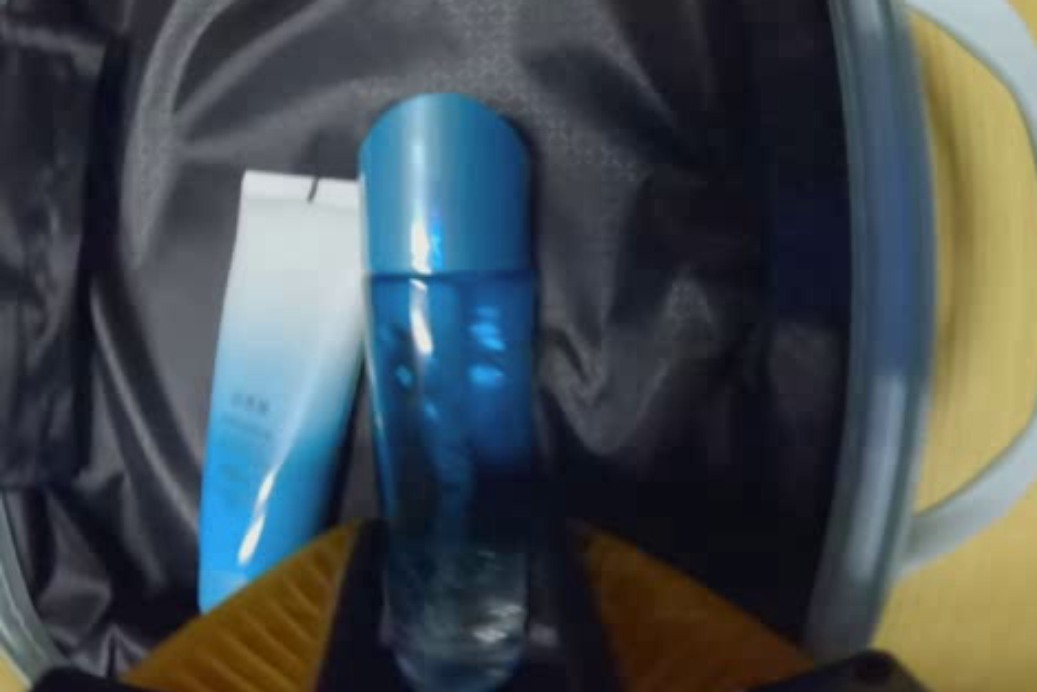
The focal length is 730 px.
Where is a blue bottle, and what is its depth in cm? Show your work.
Location: (445, 350)
Endpoints: (367, 401), (535, 395)
Apparent size = √((535 − 367)² + (401 − 395)²) = 168 px
Physical size ≈ 3.4 cm
Distance from the camera = focal length × physical size ÷ apparent size = 730 × 3.4 ÷ 168 = 14.8 cm
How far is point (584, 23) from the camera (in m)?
0.17
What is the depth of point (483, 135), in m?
0.14
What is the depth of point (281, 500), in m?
0.17
